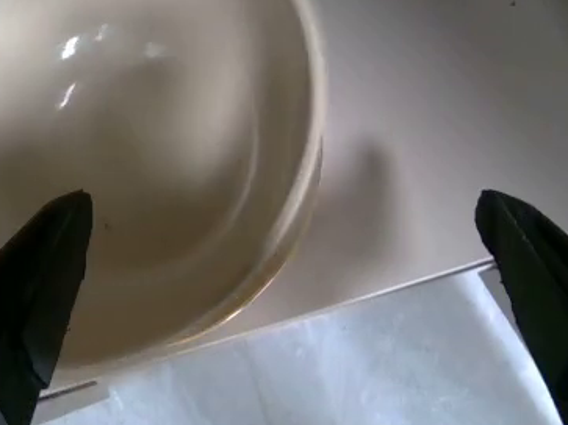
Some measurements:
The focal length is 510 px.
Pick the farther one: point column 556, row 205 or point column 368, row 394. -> point column 368, row 394
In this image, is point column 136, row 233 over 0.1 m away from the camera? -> yes
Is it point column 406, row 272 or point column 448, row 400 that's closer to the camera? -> point column 406, row 272
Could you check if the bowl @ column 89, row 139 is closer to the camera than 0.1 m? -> no
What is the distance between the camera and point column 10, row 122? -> 0.176 m
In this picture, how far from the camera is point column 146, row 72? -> 0.183 m
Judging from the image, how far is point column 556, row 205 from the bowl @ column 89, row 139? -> 0.173 m
